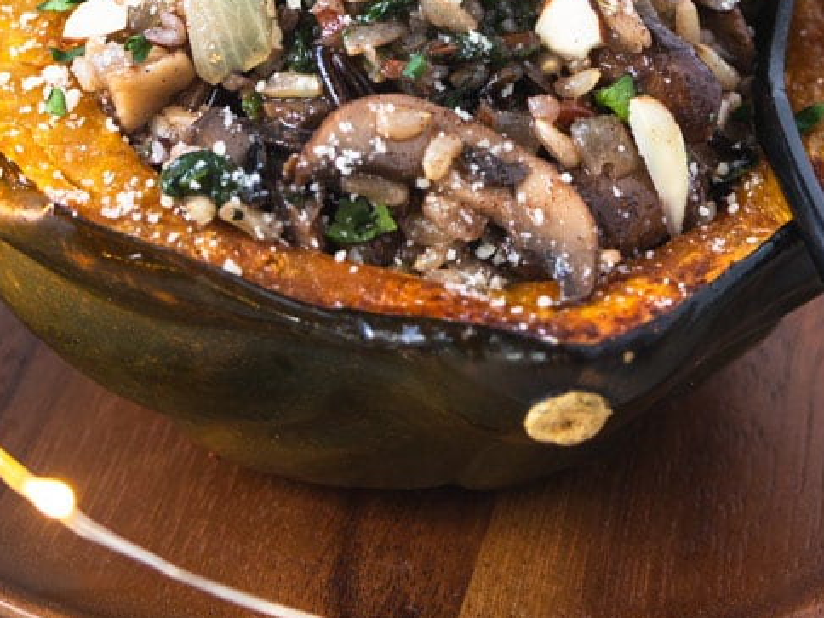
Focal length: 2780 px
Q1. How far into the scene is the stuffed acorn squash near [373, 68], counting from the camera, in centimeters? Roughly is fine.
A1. Depth: 36cm.

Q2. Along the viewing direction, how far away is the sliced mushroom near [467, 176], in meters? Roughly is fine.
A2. Maybe 0.35m.

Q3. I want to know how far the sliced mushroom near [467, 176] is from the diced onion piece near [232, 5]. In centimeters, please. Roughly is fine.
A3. Estimated: 4cm.

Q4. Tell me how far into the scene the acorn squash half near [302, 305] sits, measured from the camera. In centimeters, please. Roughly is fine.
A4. The acorn squash half near [302, 305] sits about 34cm away.

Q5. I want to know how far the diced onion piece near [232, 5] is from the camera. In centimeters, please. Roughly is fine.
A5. Roughly 36cm from the viewpoint.

